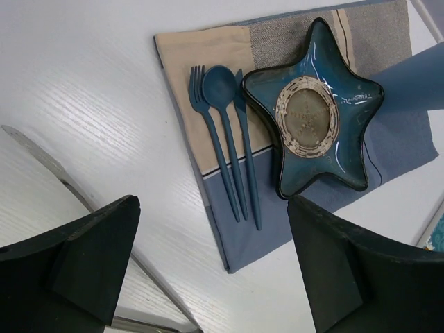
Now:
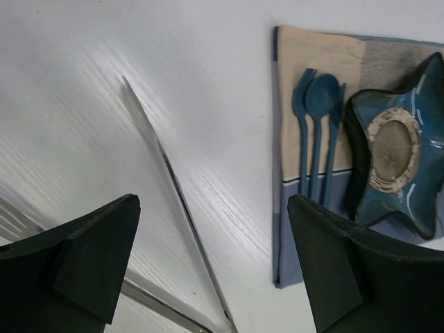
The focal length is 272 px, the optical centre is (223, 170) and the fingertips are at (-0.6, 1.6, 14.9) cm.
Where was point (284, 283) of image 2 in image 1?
[234, 267]
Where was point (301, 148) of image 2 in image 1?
[212, 141]
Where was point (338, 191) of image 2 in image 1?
[264, 169]
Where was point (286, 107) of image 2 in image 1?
[184, 108]
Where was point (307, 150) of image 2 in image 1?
[219, 140]
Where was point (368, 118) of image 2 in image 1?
[273, 95]
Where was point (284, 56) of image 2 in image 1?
[168, 62]
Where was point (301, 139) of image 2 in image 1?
[209, 132]
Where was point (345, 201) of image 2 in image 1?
[271, 177]
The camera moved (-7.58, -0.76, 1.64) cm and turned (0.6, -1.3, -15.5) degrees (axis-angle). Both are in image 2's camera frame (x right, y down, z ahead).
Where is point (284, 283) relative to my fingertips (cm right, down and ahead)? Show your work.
In image 1: (234, 267)
Lens distortion: small
Without the rotation = (234, 267) rotated by (-0.6, 1.3, 15.5) degrees = (213, 270)
Shift in x = 213 - 284 = -71 px
Pixels from centre = 213 - 223 = -10 px
Depth = (focal length · move right - pixels from centre · move ahead) / shift = (272 · (-7.58) - (-10) · 1.64) / (-71) = (-2061.76 - (-16.4)) / (-71) = -2045.36 / (-71) = 28.8 cm
Right of the camera = (x - centre x) · depth / focal length = (284 - 223) · 28.8 / 272 = 6.5 cm
Down from the camera = (y - centre y) · depth / focal length = (283 - 170) · 28.8 / 272 = 12.0 cm
Offset = (right, down, depth) - fingertips = (6.5, 12.0, 28.8) - (-0.6, 1.6, 14.9) = (7.1, 10.4, 13.9) cm
Would closing now pinch that exact spot? no
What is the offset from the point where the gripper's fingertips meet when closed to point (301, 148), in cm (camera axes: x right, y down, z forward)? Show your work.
In image 1: (212, 141)
Lens distortion: small
Without the rotation = (212, 141) rotated by (-0.6, 1.3, 15.5) degrees = (226, 143)
Shift in x = 226 - 301 = -75 px
Pixels from centre = 226 - 223 = 3 px
Depth = (focal length · move right - pixels from centre · move ahead) / shift = (272 · (-7.58) - 3 · 1.64) / (-75) = (-2061.76 - 4.92) / (-75) = -2066.68 / (-75) = 27.6 cm
Right of the camera = (x - centre x) · depth / focal length = (301 - 223) · 27.6 / 272 = 7.9 cm
Down from the camera = (y - centre y) · depth / focal length = (148 - 170) · 27.6 / 272 = -2.2 cm
Offset = (right, down, depth) - fingertips = (7.9, -2.2, 27.6) - (-0.6, 1.6, 14.9) = (8.5, -3.8, 12.7) cm
Would closing now pinch that exact spot? no
